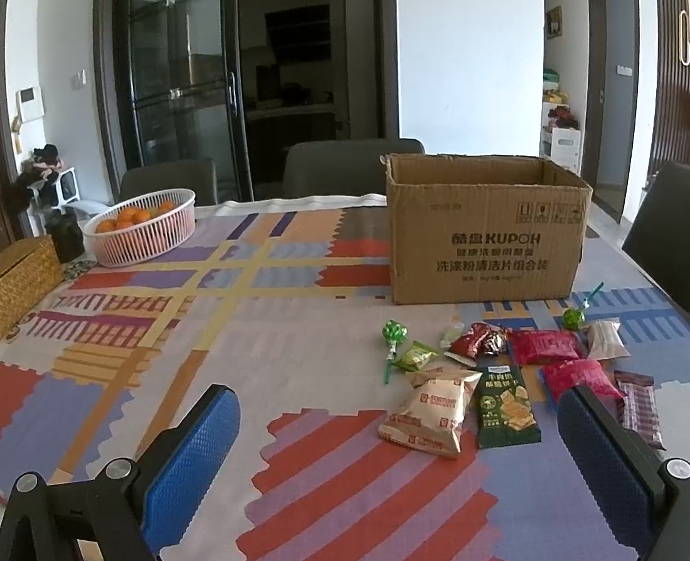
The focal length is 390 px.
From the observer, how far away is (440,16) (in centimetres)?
120.5

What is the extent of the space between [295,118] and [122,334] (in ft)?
10.567

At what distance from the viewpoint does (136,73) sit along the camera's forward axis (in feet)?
5.251

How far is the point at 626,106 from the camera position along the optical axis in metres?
2.560

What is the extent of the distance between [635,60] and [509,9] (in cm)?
163.5

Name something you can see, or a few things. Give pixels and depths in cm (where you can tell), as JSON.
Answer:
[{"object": "tan packet", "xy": [435, 410], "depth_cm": 27.4}, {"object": "dark green cracker packet", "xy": [507, 407], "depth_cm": 28.6}, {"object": "woven tissue box", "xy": [5, 291]}, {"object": "patterned cloth", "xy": [184, 329], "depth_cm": 45.1}, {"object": "open cardboard box", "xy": [485, 228], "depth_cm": 38.9}]

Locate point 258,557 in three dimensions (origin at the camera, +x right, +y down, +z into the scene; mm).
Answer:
(-65, 183, 205)

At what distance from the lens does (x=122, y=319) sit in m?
0.482

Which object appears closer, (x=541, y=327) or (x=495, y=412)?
(x=495, y=412)

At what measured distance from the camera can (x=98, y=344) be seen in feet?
1.418

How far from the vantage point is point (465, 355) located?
0.350 meters

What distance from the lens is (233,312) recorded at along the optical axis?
47.4 cm

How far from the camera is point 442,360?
36.3 cm

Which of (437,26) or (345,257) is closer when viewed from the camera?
(345,257)

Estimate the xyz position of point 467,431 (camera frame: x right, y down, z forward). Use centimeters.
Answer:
(9.6, 12.3, 28.4)

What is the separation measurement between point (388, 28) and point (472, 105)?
457mm

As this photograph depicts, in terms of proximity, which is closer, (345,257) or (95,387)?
(95,387)

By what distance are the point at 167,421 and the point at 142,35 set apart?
2.017 metres
